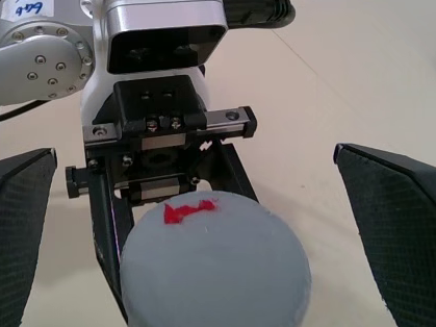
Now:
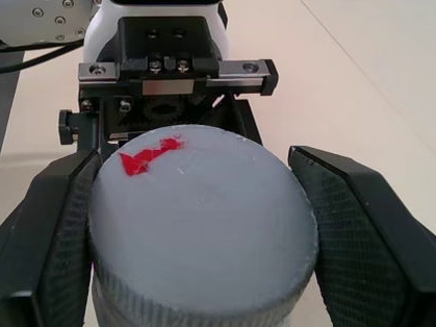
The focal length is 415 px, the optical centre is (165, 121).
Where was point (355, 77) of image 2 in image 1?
[322, 92]
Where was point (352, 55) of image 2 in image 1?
[316, 71]
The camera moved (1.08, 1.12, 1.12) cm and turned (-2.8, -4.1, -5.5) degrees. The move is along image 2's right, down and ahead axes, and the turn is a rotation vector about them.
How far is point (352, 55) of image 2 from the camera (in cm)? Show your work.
In image 1: (316, 71)
Lens distortion: small
Without the rotation = (316, 71) rotated by (2.8, 4.1, 5.5) degrees = (357, 65)
Parallax in y = 65 - 55 = 10 px
Pixels from centre = 65 - 121 = -56 px
Depth = (focal length * move down - pixels from centre * move ahead) / parallax = (415 * 1.12 - (-56) * 1.12) / 10 = (464.8 - (-62.72)) / 10 = 527.52 / 10 = 52.8 cm
